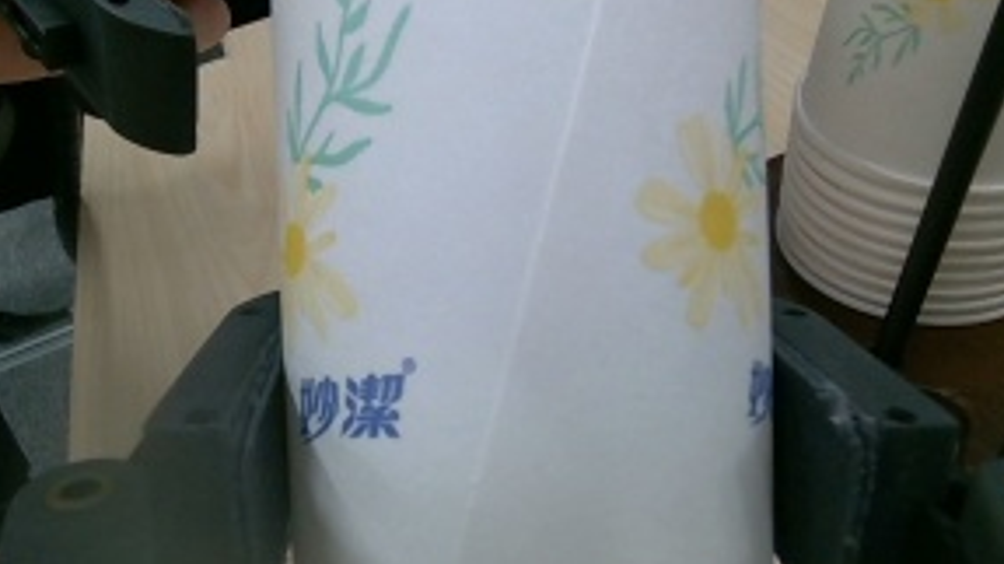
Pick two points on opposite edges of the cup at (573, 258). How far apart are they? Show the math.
Actual size ≈ 4.4 cm
Edges: (284, 269), (767, 252)
Size in the image = sqrt((767 - 284)^2 + (269 - 252)^2) = 483 px
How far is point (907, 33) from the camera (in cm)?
15.7
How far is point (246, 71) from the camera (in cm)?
41.1
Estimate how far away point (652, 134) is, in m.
0.060
